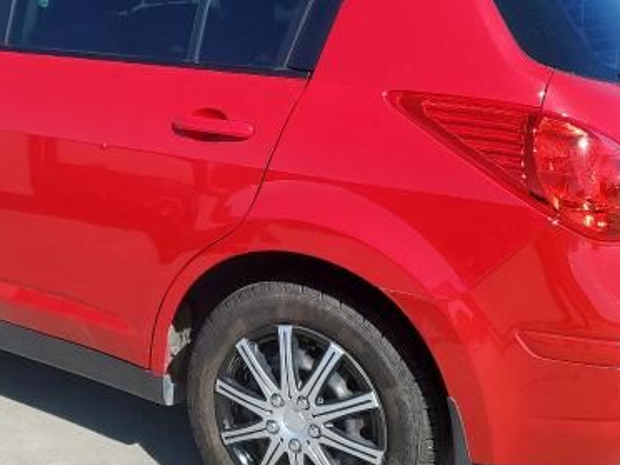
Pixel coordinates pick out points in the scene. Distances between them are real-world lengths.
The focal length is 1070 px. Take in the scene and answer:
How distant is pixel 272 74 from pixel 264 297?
0.59 m

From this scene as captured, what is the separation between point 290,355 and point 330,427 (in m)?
0.22

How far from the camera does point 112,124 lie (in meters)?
2.96

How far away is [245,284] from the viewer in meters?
3.00

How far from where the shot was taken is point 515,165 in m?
2.58

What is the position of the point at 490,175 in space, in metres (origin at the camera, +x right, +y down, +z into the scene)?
(0.42, -0.14, 2.60)

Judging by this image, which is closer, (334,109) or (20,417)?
(334,109)

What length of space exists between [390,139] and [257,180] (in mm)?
364

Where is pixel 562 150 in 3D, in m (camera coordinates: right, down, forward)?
(0.58, -0.19, 2.57)

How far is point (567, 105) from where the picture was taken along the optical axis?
259 centimetres

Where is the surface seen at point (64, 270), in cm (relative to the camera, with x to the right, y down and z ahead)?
(-73, 12, 317)

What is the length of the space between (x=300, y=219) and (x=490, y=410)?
2.12ft

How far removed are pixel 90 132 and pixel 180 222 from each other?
38 cm

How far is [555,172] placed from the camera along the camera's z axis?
8.42 ft

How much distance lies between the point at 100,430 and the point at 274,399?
0.89m

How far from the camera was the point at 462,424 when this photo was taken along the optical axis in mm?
2742

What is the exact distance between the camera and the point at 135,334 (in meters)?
3.12

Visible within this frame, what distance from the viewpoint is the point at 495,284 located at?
103 inches

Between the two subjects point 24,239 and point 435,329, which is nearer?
point 435,329

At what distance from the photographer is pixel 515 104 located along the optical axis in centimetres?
259
